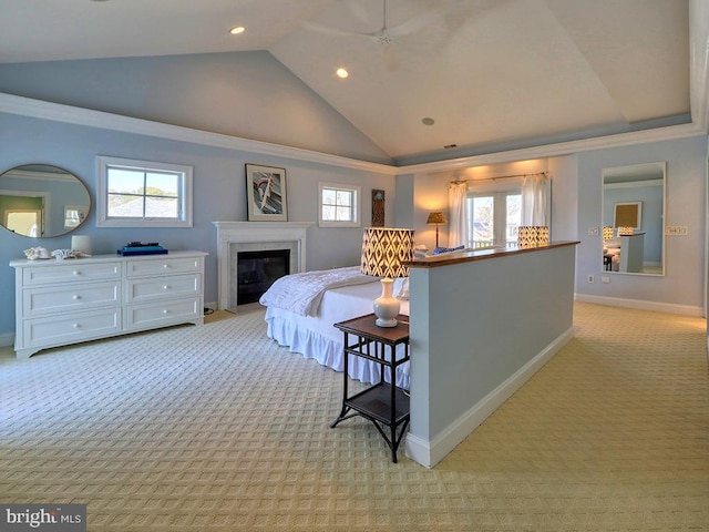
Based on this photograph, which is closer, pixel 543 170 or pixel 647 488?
pixel 647 488

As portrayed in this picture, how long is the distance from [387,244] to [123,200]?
386 centimetres

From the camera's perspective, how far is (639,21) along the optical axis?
337 cm

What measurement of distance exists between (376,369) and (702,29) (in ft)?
10.6

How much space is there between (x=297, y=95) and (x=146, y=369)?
15.9 ft

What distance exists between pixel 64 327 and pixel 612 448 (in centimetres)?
450

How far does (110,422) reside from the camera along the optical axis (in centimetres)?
225

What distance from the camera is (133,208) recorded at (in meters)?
4.51

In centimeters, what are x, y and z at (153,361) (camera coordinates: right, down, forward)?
(-180, 86, 327)

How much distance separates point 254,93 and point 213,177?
1.50m

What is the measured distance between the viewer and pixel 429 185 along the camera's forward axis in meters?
7.79

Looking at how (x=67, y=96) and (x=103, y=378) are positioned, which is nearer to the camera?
(x=103, y=378)

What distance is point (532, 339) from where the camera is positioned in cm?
300

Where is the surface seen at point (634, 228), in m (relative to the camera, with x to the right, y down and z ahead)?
(4.04, -0.54, 5.26)

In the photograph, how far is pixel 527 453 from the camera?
1962mm

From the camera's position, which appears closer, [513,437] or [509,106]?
[513,437]

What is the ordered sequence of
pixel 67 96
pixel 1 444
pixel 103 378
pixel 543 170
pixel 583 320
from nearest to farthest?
pixel 1 444, pixel 103 378, pixel 67 96, pixel 583 320, pixel 543 170

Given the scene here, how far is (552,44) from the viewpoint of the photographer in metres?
4.32

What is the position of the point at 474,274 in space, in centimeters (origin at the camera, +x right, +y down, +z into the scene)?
(71, 5, 216)

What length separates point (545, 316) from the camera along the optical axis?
3.28 metres

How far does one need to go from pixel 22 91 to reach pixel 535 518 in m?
5.44

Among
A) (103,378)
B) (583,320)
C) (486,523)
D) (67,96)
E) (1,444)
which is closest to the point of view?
(486,523)

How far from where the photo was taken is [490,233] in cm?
740
